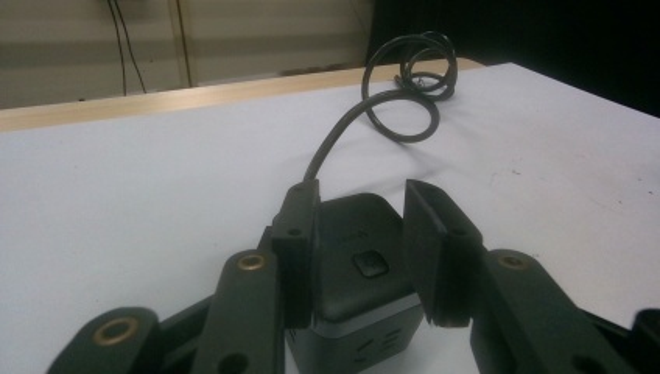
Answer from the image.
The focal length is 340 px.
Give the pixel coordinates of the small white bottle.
No small white bottle in this image.
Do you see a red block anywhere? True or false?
False.
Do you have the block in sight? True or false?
True.
